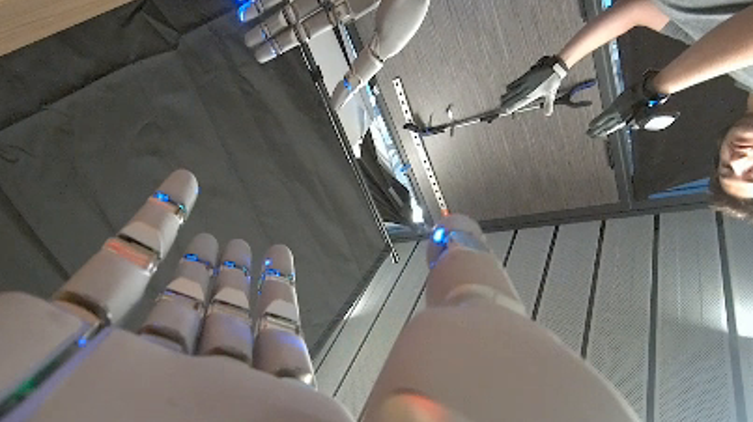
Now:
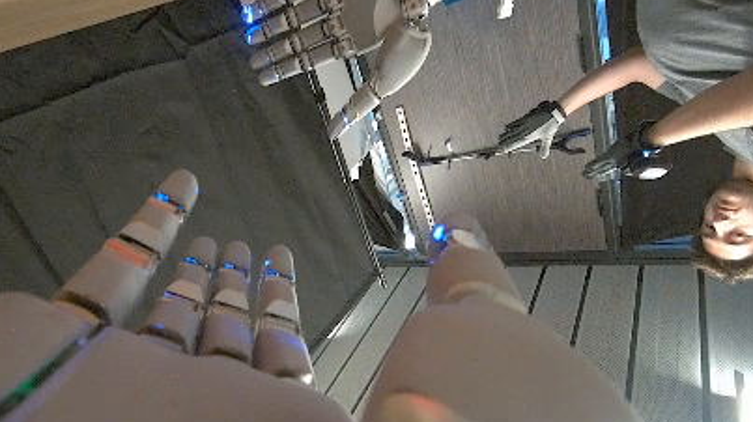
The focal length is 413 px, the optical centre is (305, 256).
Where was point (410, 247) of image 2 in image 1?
[417, 221]
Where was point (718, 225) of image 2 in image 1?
[735, 163]
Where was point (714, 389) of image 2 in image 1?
[741, 331]
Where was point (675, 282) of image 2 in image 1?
[694, 228]
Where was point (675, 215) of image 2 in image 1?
[688, 159]
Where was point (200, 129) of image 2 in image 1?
[199, 120]
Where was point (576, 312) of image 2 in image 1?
[592, 268]
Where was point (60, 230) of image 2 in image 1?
[70, 235]
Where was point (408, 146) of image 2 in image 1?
[408, 118]
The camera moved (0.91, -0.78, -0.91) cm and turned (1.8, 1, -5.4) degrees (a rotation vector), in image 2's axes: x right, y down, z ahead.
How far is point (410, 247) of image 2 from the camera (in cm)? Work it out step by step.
Match in image 1: (417, 221)
Lens distortion: small
With the camera's turn undone = (417, 221) rotated by (-1.8, -1, 5.4) degrees = (411, 244)
Parallax in y = 244 - 247 = -3 px, too small to triangulate
Depth by eye ≈ 249.9 cm
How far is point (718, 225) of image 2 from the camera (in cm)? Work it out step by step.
Match in image 1: (735, 163)
Lens distortion: small
With the camera's turn undone = (735, 163) rotated by (-1.8, -1, 5.4) degrees = (724, 218)
Parallax in y = 218 - 225 = -7 px, too small to triangulate
Depth by eye ≈ 122.1 cm
